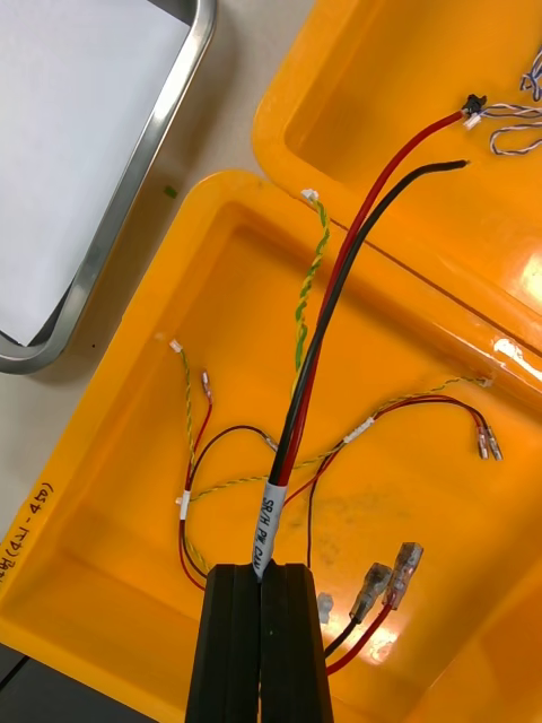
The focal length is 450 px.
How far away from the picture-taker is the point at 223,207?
21.2 centimetres

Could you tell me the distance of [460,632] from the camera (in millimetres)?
330

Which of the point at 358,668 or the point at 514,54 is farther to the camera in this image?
the point at 358,668

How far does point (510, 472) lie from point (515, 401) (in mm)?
51

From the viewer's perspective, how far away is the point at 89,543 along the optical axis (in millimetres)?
324

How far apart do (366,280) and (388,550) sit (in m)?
0.205

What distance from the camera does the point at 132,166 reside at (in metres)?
0.244

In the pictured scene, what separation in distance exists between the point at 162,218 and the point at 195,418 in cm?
13.0

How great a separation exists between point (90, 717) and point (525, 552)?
40.8cm

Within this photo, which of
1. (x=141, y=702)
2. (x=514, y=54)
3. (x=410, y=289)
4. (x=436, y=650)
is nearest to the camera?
(x=410, y=289)

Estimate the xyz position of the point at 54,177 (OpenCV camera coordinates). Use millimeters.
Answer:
(-126, -111, 269)

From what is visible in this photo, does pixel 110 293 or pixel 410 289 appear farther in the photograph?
pixel 110 293

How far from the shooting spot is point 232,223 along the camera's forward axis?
0.856ft

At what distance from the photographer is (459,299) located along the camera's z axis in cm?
21.6

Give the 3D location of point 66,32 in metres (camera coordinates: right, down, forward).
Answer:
(-0.112, -0.188, 0.252)

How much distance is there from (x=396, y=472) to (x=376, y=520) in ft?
0.125

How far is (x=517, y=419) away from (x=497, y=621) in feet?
0.504

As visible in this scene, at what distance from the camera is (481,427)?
0.960 feet

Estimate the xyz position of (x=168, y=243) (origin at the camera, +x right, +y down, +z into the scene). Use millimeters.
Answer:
(-45, -57, 214)

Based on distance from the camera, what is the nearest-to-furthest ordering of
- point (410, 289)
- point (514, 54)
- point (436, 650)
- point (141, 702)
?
point (410, 289), point (514, 54), point (141, 702), point (436, 650)

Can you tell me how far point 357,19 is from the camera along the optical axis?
20.2 centimetres

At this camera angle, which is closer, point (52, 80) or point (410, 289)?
point (410, 289)

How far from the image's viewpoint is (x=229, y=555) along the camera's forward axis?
321 millimetres
